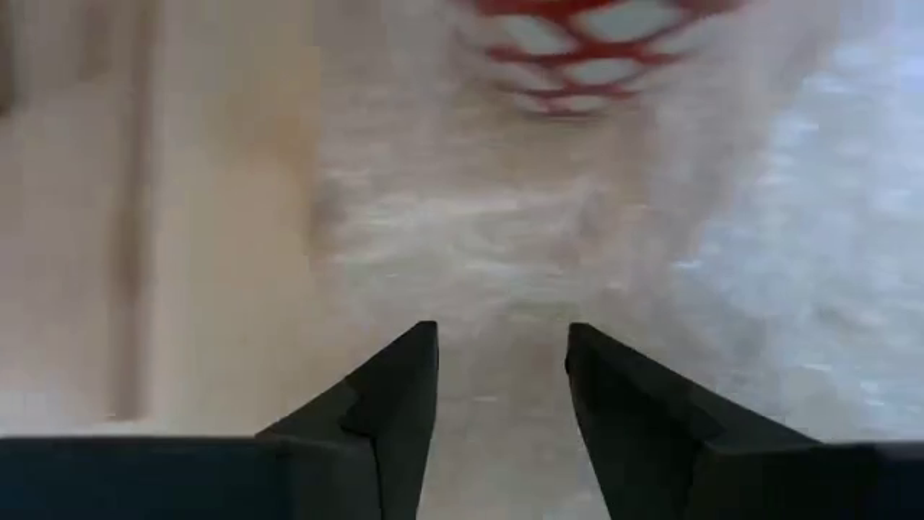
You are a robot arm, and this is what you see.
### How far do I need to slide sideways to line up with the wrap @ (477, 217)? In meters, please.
Left by 0.007 m.

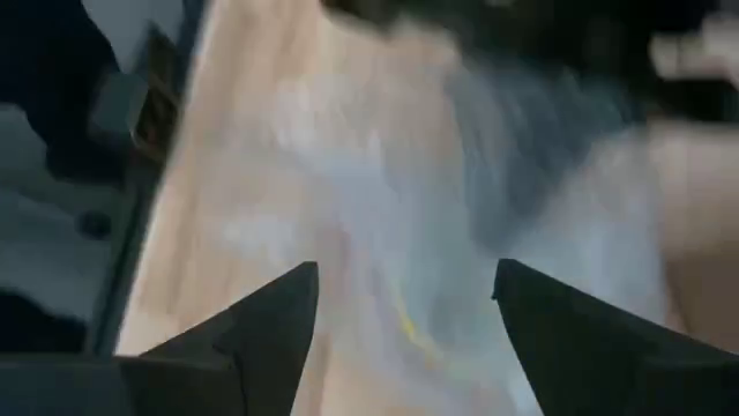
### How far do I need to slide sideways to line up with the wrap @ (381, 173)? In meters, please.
Left by 0.002 m.

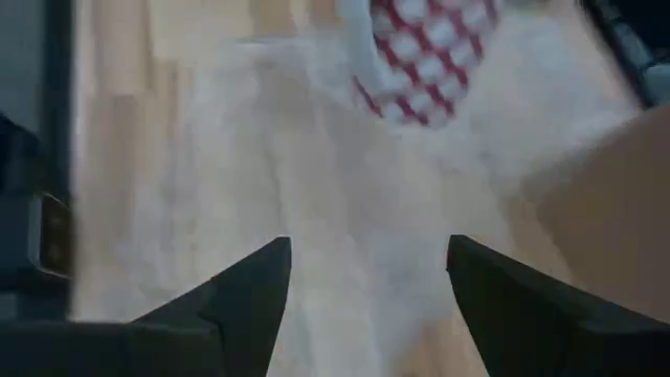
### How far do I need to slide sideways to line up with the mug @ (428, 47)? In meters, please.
Right by 0.038 m.

